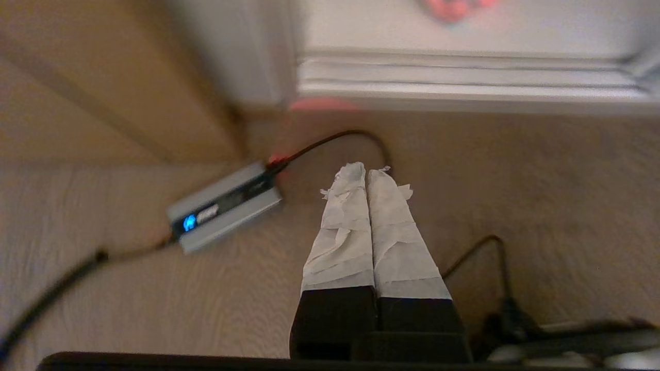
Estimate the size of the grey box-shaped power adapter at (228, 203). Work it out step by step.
Real span ≈ 22.0 cm
Edges: (173, 233), (273, 180)
Span in pixels = √((273 - 173)² + (233 - 180)²) = 113 px
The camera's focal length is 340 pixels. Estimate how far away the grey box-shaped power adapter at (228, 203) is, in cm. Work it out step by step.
Depth = focal length × real span / span in pixels = 340 × 22.0 / 113 = 66.2 cm
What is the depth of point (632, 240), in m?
0.724
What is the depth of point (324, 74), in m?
0.721
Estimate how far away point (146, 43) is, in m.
0.350
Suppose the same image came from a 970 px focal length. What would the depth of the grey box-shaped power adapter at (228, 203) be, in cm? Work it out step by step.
Depth = focal length × real span / span in pixels = 970 × 22.0 / 113 = 188.8 cm
